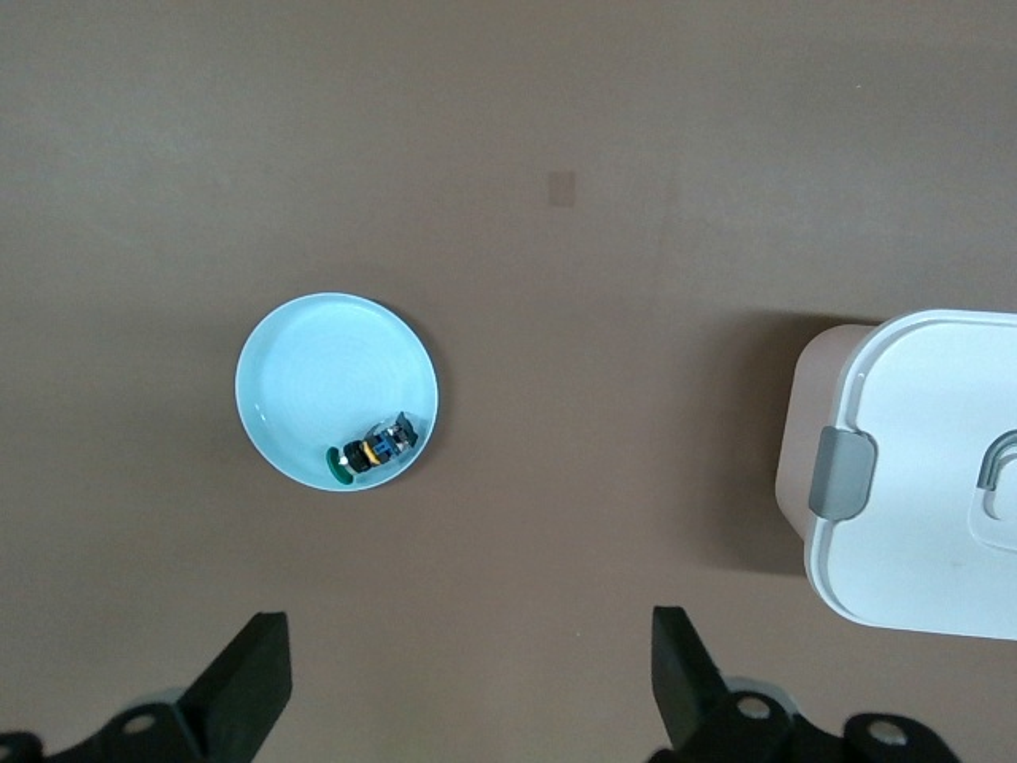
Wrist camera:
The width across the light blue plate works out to 185 millimetres.
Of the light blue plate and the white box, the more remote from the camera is the light blue plate.
